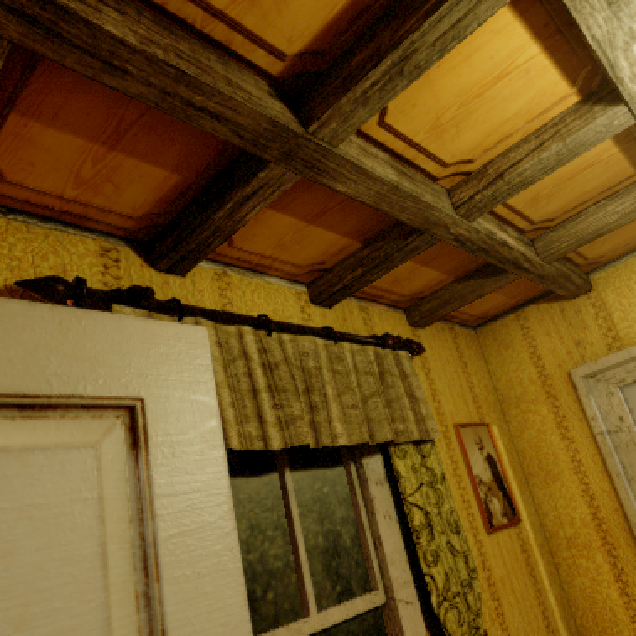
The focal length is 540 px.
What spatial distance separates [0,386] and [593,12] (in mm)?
1580

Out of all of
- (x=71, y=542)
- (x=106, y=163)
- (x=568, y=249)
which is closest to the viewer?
(x=71, y=542)

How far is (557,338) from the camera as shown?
138 inches

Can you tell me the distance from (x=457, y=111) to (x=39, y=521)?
168 centimetres

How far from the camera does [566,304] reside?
11.5 ft

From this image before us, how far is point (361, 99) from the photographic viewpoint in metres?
1.52

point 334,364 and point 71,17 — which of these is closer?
point 71,17

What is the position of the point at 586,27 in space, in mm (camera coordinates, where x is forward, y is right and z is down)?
(1416, 728, -782)

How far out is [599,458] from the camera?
3.22m

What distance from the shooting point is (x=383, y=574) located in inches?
91.1

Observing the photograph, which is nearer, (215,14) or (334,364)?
(215,14)

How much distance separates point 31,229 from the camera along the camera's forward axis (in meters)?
1.84

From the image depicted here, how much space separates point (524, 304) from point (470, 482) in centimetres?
137

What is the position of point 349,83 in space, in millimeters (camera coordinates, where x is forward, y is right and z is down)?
(1471, 92, -638)

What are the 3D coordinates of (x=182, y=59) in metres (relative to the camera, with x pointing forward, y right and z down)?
(1.31, -0.32, -0.61)

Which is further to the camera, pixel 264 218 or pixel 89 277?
pixel 264 218

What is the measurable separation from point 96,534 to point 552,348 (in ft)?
11.0

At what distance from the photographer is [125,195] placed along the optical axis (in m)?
1.87

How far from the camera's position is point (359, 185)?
1.86 metres

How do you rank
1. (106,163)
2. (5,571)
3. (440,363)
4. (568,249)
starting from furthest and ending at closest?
(440,363) → (568,249) → (106,163) → (5,571)

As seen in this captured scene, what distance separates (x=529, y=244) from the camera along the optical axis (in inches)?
109

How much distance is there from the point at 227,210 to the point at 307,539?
1.34 m

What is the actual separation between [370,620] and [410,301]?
174 cm
